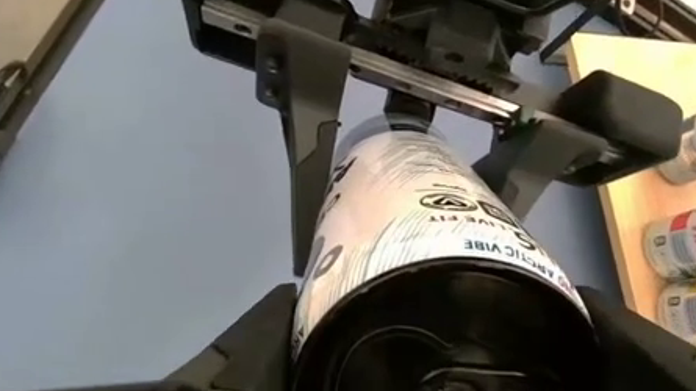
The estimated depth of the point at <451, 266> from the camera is 73 mm.
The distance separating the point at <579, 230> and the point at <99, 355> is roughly 396 mm.
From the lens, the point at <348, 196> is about 118 mm away.
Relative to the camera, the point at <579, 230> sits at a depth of 452 mm.
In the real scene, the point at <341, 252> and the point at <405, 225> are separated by 12 mm, point to point.
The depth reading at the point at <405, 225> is 86 mm.
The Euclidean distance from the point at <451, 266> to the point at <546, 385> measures 26 mm.
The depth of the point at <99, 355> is 319 mm.
